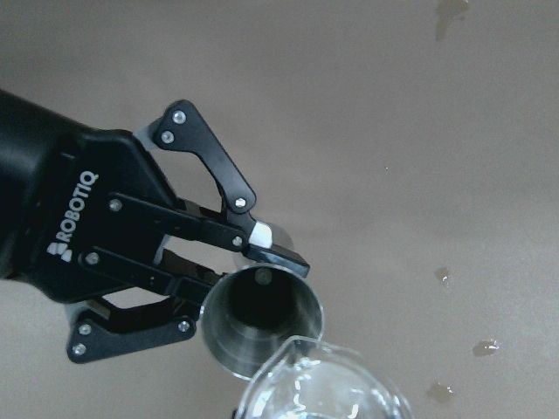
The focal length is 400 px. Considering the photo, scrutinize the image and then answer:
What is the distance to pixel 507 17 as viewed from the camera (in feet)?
1.01

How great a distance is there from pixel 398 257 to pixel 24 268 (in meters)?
0.26

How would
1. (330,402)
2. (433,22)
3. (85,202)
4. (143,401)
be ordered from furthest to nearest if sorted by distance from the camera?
(143,401) > (433,22) > (85,202) > (330,402)

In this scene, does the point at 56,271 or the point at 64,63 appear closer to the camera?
the point at 56,271

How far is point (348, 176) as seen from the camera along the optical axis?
1.089 feet

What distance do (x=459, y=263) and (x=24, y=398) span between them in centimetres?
41.9

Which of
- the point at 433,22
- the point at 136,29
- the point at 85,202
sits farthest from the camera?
the point at 136,29

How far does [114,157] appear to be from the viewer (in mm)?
162

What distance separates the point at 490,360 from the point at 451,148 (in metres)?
0.18

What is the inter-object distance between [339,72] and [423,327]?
220 mm

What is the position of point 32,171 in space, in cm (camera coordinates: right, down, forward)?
(-8.9, -1.3, 14.5)

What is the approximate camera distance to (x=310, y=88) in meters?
0.33

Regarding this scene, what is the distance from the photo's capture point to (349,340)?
0.34 m

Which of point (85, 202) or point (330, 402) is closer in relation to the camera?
point (330, 402)

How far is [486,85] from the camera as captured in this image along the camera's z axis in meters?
0.31

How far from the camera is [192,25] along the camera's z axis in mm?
338

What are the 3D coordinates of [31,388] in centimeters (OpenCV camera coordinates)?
(-23.9, 17.2, 38.4)

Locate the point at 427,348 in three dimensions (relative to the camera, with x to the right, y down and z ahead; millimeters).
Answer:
(122, 116, 334)

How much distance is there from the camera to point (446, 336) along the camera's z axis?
1.088 ft

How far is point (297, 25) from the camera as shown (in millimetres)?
328

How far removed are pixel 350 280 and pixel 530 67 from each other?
8.53 inches

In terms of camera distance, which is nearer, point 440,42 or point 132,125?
point 440,42

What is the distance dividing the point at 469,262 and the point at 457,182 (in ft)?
0.21
